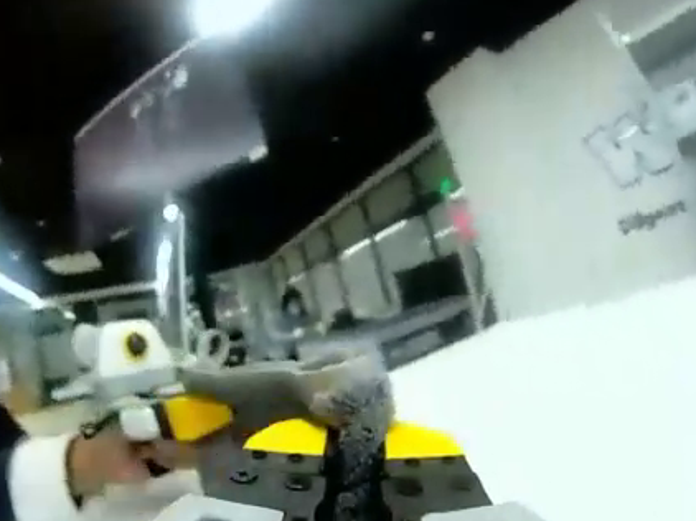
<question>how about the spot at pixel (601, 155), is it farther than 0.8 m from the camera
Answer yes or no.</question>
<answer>Yes.</answer>
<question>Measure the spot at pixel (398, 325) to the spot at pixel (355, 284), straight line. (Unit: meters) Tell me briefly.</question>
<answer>It's about 2.75 m.</answer>
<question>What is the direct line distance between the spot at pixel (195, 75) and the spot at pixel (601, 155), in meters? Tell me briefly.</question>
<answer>Roughly 2.52 m in a straight line.</answer>
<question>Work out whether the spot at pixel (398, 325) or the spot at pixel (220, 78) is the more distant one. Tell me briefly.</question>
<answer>It's the spot at pixel (398, 325).</answer>
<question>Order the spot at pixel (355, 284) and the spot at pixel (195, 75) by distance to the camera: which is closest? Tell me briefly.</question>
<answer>The spot at pixel (195, 75).</answer>
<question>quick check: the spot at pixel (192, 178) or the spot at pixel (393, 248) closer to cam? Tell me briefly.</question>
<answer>Looks like the spot at pixel (192, 178).</answer>
